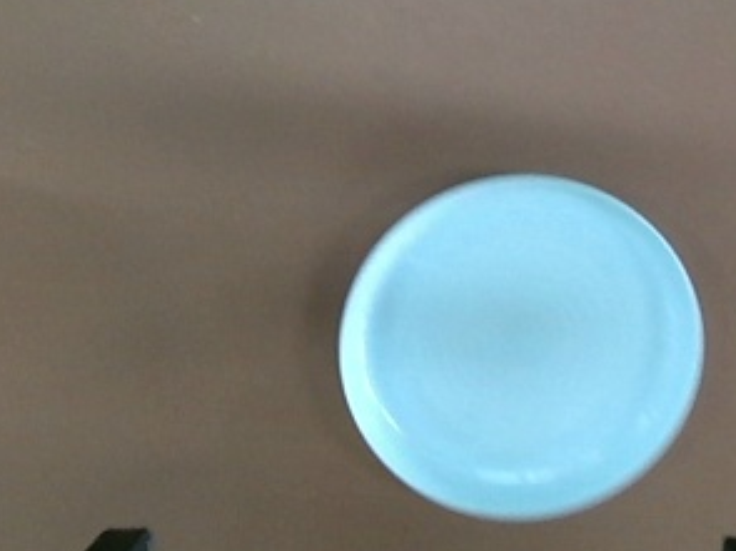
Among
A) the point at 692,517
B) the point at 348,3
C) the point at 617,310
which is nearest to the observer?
the point at 348,3

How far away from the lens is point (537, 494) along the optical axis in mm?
521

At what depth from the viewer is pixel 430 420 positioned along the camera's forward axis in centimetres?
52.1

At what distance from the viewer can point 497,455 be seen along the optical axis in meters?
0.525

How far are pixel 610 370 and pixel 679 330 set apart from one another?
0.141 ft

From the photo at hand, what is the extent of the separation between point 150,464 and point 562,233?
24.9 centimetres

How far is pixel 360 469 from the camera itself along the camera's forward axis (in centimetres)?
53.3

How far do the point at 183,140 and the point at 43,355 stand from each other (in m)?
0.134

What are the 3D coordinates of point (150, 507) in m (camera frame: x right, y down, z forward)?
(-0.113, 0.123, 0.545)

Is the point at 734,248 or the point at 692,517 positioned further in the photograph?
the point at 692,517

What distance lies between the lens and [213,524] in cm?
54.6

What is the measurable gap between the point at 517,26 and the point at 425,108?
0.200 feet

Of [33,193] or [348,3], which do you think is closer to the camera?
[348,3]

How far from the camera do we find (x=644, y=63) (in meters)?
0.462

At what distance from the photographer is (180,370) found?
522mm

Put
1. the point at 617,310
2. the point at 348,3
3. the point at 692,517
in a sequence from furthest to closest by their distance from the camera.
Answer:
the point at 692,517 > the point at 617,310 > the point at 348,3

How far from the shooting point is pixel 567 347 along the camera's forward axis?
0.505 m

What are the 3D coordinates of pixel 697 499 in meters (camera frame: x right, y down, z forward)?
(0.184, 0.126, 0.528)

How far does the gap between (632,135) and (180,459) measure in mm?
291

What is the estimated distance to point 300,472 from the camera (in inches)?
21.06

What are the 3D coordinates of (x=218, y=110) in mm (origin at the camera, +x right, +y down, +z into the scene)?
(-72, -81, 482)

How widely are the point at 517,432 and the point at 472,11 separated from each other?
0.224 metres

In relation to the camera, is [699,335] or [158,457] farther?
[158,457]
